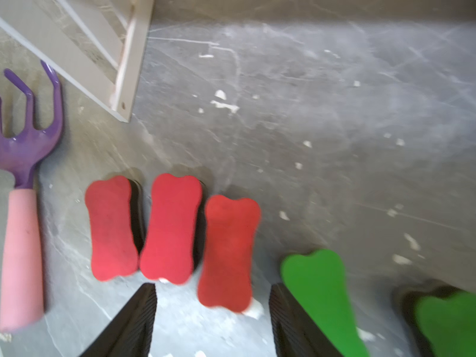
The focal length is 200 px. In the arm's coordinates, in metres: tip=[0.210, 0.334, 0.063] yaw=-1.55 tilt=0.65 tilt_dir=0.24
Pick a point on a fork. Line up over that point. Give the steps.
Fork: pixel (17, 151)
Going straight down, the gripper lands at: (219, 272)
Gap right in the image ≈ -0.189 m
Gap up in the image ≈ 0.088 m
Image right, in the arm's axes = (cos(yaw), sin(yaw)) = (cos(-1.55), sin(-1.55)) = (0.021, -1.000)
Image up, in the arm's axes = (-sin(yaw), cos(yaw)) = (1.000, 0.021)
Move = gap right · image right + gap up · image up = -0.189 · (0.021, -1.000) + 0.088 · (1.000, 0.021) = (0.084, 0.191) m
New position = tip + move = (0.210, 0.334) + (0.084, 0.191) = (0.294, 0.525) m
Distance to move = √(0.084² + 0.191²) = 0.209 m
Already lined up (within 0.02 m)? 0.209 ≥ 0.02, so no
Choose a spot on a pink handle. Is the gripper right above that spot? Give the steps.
Pink handle: pixel (22, 310)
Going straight down, the gripper lands at: (219, 272)
Gap right in the image ≈ -0.149 m
Gap up in the image ≈ -0.032 m
Image right, in the arm's axes = (cos(yaw), sin(yaw)) = (cos(-1.55), sin(-1.55)) = (0.021, -1.000)
Image up, in the arm's axes = (-sin(yaw), cos(yaw)) = (1.000, 0.021)
Move = gap right · image right + gap up · image up = -0.149 · (0.021, -1.000) + (-0.032) · (1.000, 0.021) = (-0.035, 0.148) m
New position = tip + move = (0.210, 0.334) + (-0.035, 0.148) = (0.175, 0.482) m
Distance to move = √((-0.035)² + 0.148²) = 0.152 m
Lined up (within 0.02 m)? 0.152 ≥ 0.02, so no
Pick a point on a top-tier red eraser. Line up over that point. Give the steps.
Top-tier red eraser: pixel (107, 195)
Going straight down, the gripper lands at: (219, 272)
Gap right in the image ≈ -0.088 m
Gap up in the image ≈ 0.049 m
Image right, in the arm's axes = (cos(yaw), sin(yaw)) = (cos(-1.55), sin(-1.55)) = (0.021, -1.000)
Image up, in the arm's axes = (-sin(yaw), cos(yaw)) = (1.000, 0.021)
Move = gap right · image right + gap up · image up = -0.088 · (0.021, -1.000) + 0.049 · (1.000, 0.021) = (0.047, 0.089) m
New position = tip + move = (0.210, 0.334) + (0.047, 0.089) = (0.257, 0.423) m
Distance to move = √(0.047² + 0.089²) = 0.101 m
Already lined up (within 0.02 m)? 0.101 ≥ 0.02, so no
